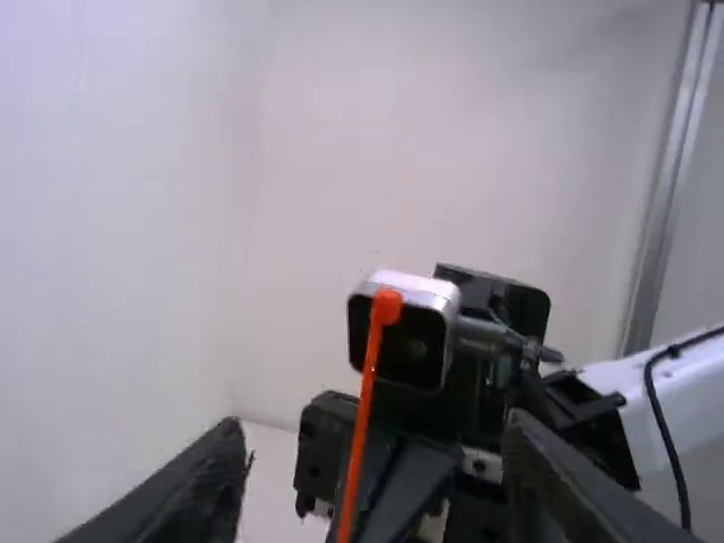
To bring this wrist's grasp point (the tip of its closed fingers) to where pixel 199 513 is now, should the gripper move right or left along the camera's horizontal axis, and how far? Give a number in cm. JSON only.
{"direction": "left", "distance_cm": 2.9}

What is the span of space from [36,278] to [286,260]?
1.653 feet

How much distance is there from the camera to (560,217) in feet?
2.757

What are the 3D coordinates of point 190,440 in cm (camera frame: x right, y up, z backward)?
(-34.7, -31.6, -84.0)

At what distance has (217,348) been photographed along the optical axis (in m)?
0.896

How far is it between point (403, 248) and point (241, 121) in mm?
405

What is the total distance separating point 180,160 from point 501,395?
66.0 cm

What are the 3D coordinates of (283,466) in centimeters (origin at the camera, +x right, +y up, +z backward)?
(-16.9, -36.5, -84.1)

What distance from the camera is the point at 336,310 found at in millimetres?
943

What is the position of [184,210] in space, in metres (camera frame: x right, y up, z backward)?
(-0.308, 0.106, -0.725)

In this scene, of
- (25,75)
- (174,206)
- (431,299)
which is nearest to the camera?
(431,299)

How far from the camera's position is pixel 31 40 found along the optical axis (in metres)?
0.442

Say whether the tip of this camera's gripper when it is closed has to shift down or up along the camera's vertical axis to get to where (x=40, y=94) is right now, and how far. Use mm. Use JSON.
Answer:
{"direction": "up", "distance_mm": 225}

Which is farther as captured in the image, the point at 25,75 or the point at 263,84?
the point at 263,84

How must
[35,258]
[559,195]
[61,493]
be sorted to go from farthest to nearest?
[559,195] > [61,493] > [35,258]

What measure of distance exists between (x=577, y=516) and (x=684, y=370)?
0.880 feet

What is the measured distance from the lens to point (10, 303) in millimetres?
458

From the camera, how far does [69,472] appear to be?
562 mm

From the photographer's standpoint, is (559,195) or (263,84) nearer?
(559,195)

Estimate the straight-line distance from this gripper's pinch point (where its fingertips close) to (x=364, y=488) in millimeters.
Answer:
75

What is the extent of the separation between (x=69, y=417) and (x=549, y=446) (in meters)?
0.644

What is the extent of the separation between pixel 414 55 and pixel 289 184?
357mm

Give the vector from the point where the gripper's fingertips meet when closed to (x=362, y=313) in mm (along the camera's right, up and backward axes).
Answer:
(-4, 19, -83)

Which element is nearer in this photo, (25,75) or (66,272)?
(25,75)

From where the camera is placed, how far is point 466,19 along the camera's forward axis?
82.6 centimetres

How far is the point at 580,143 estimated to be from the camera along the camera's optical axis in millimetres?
818

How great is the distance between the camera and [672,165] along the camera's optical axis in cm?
76.0
